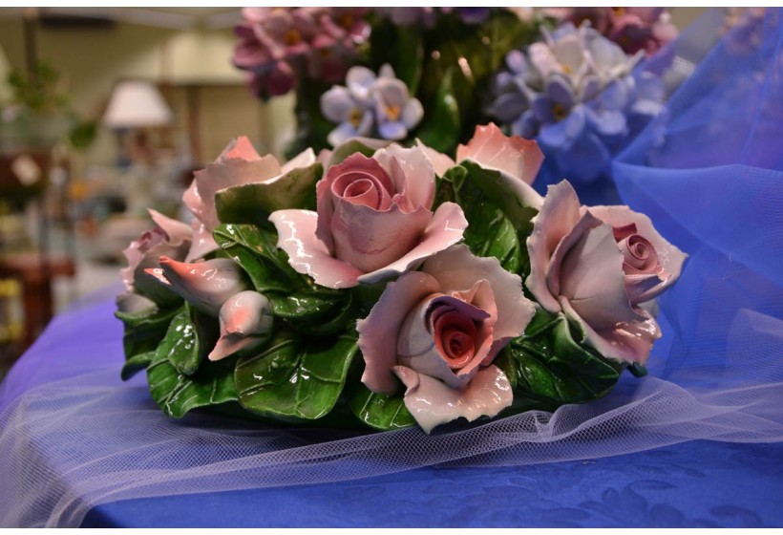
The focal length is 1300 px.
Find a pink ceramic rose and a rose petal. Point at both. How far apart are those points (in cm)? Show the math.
Pink ceramic rose: pixel (369, 220), depth: about 56.7 cm
Rose petal: pixel (550, 239), depth: about 58.7 cm
Difference in the image plane: about 8.2 cm
Depth difference = 58.7 - 56.7 = 2.0 cm
Straight-line distance = sqrt(difference in the image plane^2 + depth difference^2) = sqrt(8.2^2 + 2.0^2) = 8.4 cm
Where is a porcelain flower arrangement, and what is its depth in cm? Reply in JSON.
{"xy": [389, 288], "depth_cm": 56.6}
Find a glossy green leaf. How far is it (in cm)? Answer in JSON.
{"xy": [295, 376], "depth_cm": 60.5}
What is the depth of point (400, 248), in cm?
58.0
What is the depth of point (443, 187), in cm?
62.8
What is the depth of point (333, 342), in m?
0.609
